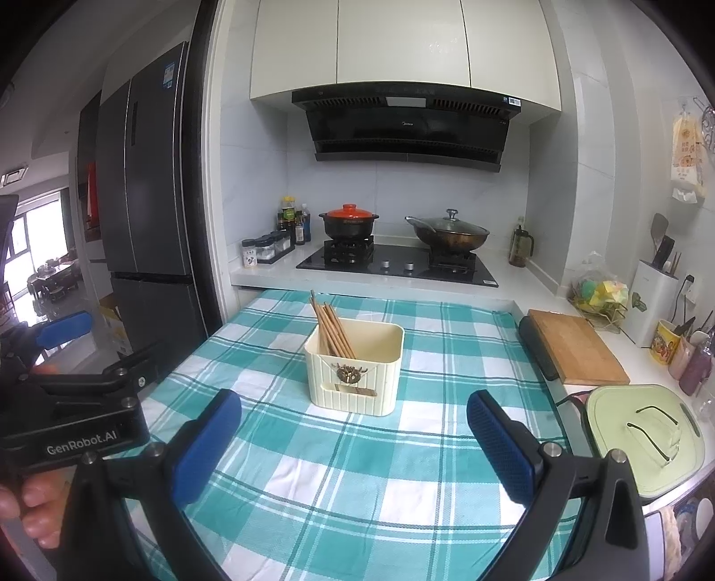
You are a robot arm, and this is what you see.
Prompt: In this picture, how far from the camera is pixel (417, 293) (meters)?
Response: I'd say 0.846 meters.

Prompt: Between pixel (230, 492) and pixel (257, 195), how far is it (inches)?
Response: It's about 43.4 inches.

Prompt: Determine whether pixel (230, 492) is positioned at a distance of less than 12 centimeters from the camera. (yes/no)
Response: no

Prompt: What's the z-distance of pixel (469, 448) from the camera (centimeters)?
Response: Estimated at 38.5 centimeters.

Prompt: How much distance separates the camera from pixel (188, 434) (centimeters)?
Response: Looks like 7.7 centimeters.

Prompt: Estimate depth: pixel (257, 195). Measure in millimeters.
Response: Pixel (257, 195) sits about 1068 millimeters away.

